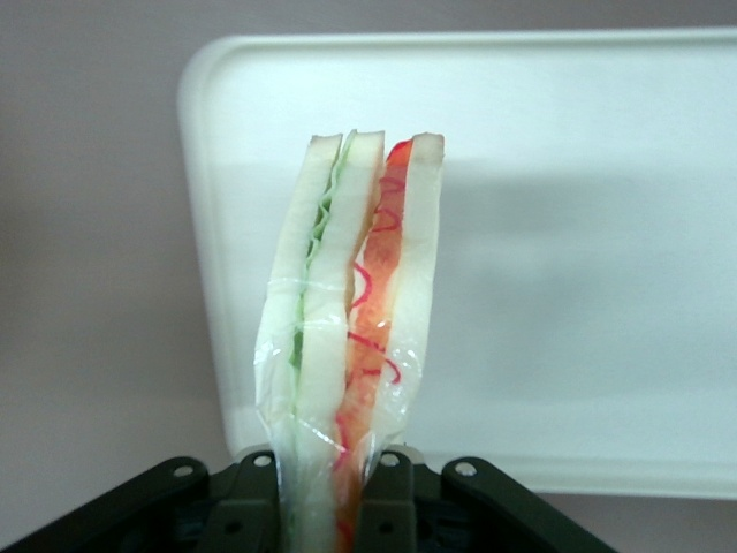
**Tell me: the sandwich at pixel (351, 335) or the tray at pixel (577, 230), which is nearer the camera? Answer in JSON.**
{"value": "sandwich"}

**Quick check: how far is the tray at pixel (577, 230) from the surface at (405, 493), in millimetres? Answer in JSON.**
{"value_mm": 189}

**Please report the distance between the lens and the surface at (617, 330). Report lengths in millimetres. Answer in JSON.**
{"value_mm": 259}

**For this image, is the camera closer to the surface at (17, 157) or not, when compared with the surface at (37, 479)? Answer in JSON.**
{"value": true}

**Report the depth value at the surface at (405, 493). Report lengths in millimetres. Answer in JSON.**
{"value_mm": 102}

**what is distance of the surface at (709, 42) to the camera
Report lengths in millimetres. Answer in JSON.**
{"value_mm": 207}

